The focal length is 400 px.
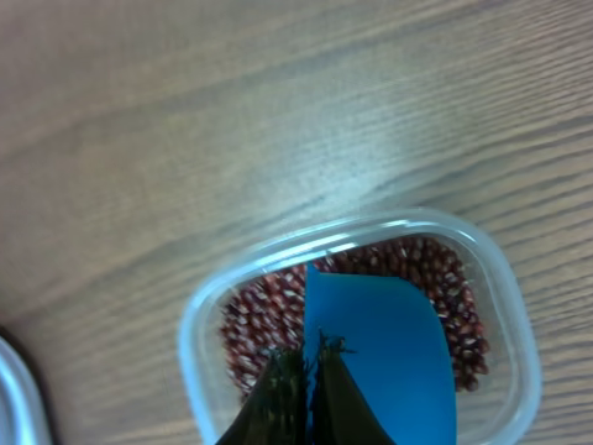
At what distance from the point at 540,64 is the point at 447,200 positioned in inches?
3.80

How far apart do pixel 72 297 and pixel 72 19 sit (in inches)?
7.67

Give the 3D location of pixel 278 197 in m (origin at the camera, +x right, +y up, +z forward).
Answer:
(-0.011, 0.016, 0.259)

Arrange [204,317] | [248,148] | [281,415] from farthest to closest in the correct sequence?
1. [248,148]
2. [204,317]
3. [281,415]

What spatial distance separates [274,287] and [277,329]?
23 mm

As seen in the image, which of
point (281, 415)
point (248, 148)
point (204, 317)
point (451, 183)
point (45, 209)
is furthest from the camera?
point (45, 209)

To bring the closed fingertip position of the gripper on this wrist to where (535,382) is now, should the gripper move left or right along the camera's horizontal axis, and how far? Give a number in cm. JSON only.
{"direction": "right", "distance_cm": 9.7}

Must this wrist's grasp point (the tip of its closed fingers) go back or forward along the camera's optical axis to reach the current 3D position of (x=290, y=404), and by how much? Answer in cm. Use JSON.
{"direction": "back", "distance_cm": 2.8}

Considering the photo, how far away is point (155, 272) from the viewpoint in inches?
10.86

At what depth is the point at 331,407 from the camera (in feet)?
0.21

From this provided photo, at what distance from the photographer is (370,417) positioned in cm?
6.2

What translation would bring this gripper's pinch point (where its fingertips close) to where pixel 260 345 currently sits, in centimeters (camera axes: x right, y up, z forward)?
(-2.4, -3.2, 12.4)

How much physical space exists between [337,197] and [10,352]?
9.73 inches

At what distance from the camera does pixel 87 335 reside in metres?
0.29

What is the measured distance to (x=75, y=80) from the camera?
0.28 metres

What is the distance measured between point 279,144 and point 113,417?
221 millimetres

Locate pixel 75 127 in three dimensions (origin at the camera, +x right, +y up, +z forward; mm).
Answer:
(-153, 66, 286)

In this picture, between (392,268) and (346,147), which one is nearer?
(392,268)

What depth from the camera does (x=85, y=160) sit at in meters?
0.28

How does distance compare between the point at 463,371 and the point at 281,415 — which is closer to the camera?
the point at 281,415

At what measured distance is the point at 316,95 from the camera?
0.25 meters

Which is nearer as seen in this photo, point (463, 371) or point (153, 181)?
point (463, 371)

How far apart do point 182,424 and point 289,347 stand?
0.11 m

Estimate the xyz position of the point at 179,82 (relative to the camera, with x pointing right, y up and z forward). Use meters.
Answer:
(-0.078, 0.094, 0.271)

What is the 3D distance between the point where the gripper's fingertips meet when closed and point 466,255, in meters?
0.14

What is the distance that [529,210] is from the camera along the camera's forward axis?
0.23 metres

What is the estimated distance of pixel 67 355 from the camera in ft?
0.95
